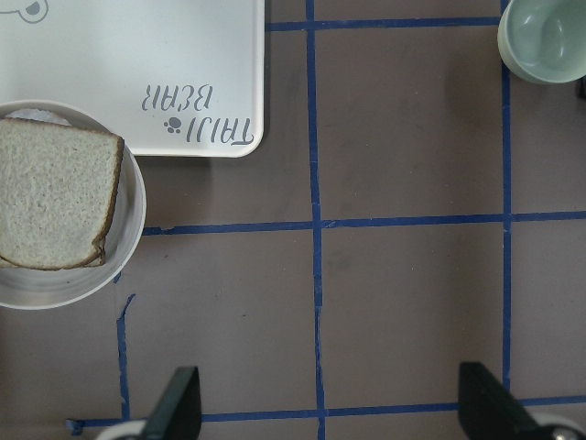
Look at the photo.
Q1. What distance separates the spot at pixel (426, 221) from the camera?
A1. About 20.7 inches

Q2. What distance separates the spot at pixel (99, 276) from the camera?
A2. About 16.5 inches

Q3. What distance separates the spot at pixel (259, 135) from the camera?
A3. About 19.9 inches

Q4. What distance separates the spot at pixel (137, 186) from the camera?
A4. About 16.3 inches

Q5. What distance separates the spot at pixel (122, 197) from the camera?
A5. About 16.7 inches

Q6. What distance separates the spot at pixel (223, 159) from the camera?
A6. About 20.3 inches

